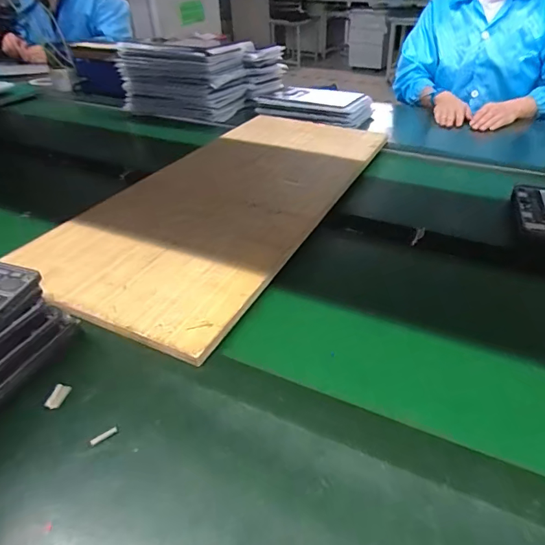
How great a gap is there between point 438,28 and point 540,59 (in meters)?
0.31

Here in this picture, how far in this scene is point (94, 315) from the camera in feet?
1.67

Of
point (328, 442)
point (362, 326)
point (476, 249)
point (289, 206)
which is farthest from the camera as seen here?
point (289, 206)

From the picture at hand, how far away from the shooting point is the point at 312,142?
0.90m

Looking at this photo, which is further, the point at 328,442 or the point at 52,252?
the point at 52,252

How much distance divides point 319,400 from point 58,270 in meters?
0.38

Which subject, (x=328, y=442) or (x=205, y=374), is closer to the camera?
(x=328, y=442)

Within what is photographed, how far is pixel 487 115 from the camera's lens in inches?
39.16

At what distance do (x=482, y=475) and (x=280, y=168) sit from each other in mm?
598

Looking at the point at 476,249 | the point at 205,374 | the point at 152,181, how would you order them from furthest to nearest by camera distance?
the point at 152,181
the point at 476,249
the point at 205,374

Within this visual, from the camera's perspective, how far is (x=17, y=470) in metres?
0.39

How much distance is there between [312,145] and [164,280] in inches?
19.44

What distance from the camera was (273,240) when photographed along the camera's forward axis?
0.61 metres

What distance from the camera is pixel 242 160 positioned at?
0.83 metres

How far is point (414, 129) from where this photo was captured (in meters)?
1.19

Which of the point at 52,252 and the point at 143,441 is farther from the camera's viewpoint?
the point at 52,252

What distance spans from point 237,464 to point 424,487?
6.06 inches

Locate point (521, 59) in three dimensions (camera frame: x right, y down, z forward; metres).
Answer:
(0.704, -0.601, 1.087)

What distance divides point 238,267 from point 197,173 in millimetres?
293

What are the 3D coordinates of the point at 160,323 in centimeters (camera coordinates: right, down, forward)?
(-12.2, 5.4, 48.8)

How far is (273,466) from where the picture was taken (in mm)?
374

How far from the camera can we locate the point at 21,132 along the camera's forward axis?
3.743 ft

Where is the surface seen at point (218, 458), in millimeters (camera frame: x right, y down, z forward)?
(-44, 156, 385)
